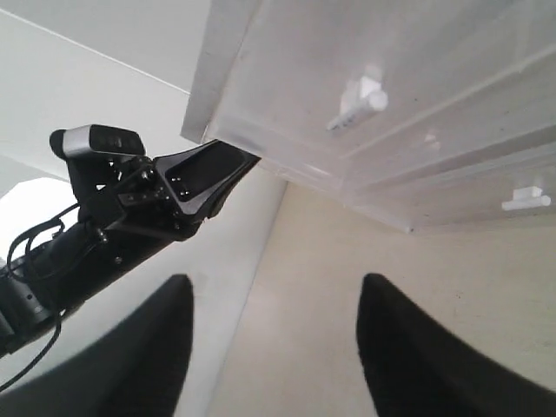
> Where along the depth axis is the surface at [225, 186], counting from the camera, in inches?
12.1
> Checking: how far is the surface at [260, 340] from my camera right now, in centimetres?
72.4
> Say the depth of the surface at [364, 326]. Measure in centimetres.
11.2
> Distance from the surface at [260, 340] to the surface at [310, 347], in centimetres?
22.1
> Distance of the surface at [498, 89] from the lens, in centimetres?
17.7
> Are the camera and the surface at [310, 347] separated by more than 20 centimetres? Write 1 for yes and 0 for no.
1
